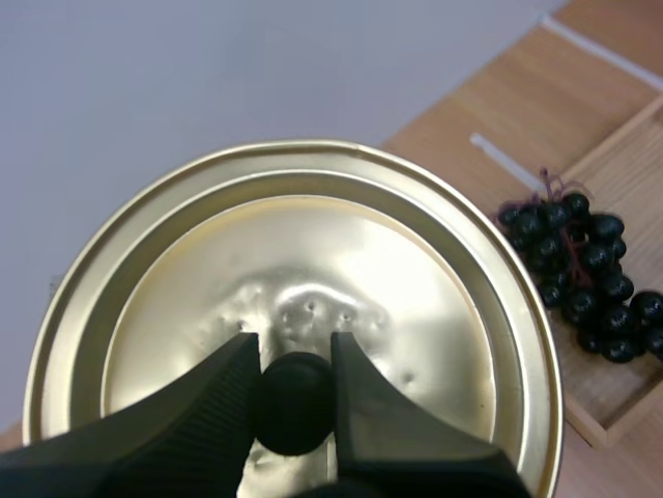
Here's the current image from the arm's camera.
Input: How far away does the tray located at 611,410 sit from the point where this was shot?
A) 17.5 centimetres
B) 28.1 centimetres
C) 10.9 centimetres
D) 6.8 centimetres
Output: B)
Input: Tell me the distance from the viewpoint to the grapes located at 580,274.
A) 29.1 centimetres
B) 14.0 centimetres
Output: A)
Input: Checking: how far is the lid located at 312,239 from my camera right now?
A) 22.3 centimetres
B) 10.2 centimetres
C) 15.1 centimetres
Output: C)
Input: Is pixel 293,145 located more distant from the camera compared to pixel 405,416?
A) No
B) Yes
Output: B)
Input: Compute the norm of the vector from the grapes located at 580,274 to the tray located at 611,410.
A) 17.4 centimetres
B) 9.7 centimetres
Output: B)
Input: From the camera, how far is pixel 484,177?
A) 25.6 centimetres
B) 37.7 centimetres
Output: B)
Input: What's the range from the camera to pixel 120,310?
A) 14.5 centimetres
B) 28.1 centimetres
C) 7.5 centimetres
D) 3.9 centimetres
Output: A)
